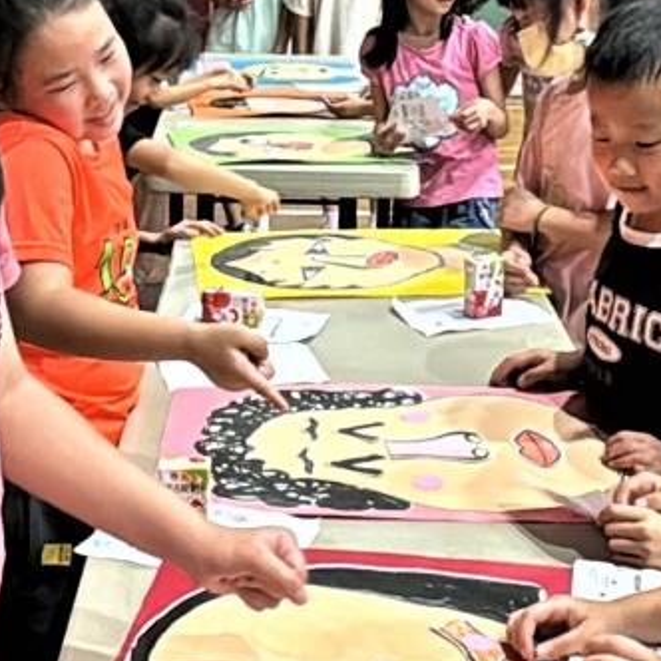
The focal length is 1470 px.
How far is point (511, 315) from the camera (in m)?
2.312
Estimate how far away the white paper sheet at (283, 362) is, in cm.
203.6
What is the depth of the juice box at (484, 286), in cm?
227.9
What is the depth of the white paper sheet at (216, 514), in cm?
152.2
